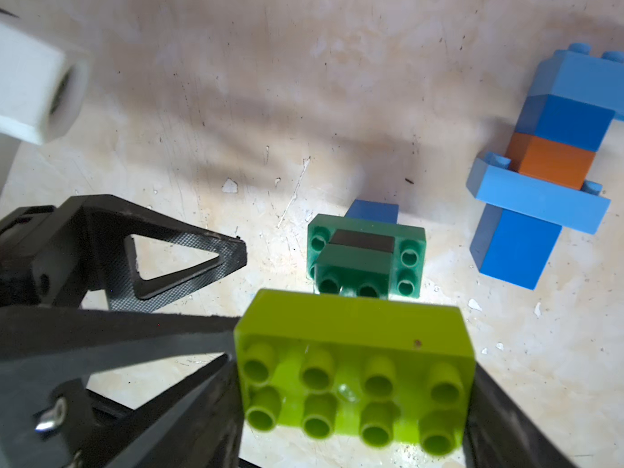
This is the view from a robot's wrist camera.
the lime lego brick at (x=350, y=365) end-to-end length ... 6.2 cm
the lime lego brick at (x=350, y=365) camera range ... 8.0 cm
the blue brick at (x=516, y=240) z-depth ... 17.1 cm
